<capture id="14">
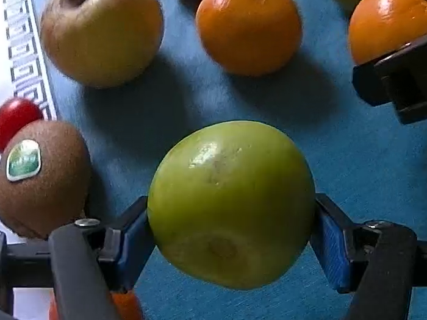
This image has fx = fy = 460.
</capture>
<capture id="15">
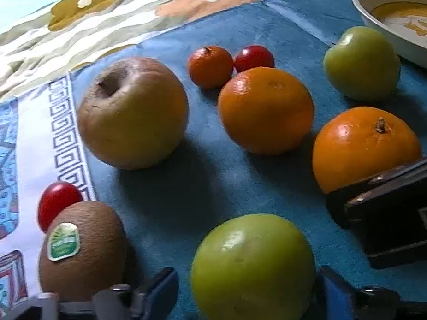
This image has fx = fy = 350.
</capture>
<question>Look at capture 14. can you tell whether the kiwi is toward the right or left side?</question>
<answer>left</answer>
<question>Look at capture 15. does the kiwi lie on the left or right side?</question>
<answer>left</answer>
